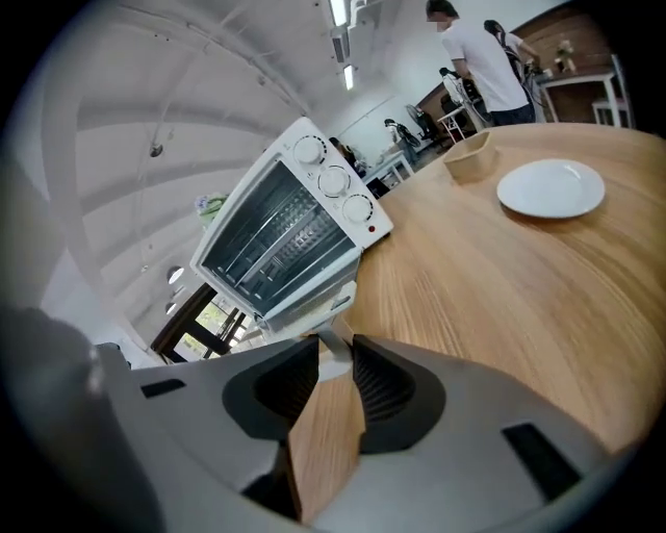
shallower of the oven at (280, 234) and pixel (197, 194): the oven at (280, 234)
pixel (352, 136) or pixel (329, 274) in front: pixel (329, 274)
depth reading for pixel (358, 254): 12 in
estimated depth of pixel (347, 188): 10 in
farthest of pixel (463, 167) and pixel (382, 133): pixel (382, 133)
